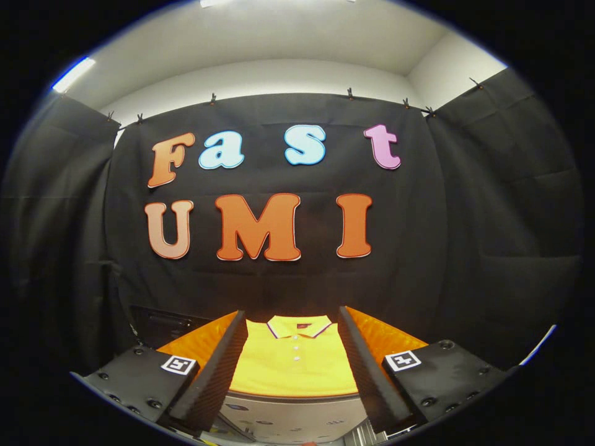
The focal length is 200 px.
(1) Please compare the point at (353, 263) and the yellow polo shirt at (294, 362) and say which is nearer to the camera. Answer in a sentence.
Solution: Looking at the point at (353, 263) and the yellow polo shirt at (294, 362), the camera sits closer to the yellow polo shirt at (294, 362).
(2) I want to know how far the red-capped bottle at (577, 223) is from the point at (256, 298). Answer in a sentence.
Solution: I'd need a view that shows the red-capped bottle, and this one doesn't.
(3) Give the pixel coordinates of a black cloth wall.
Solution: (287, 285)
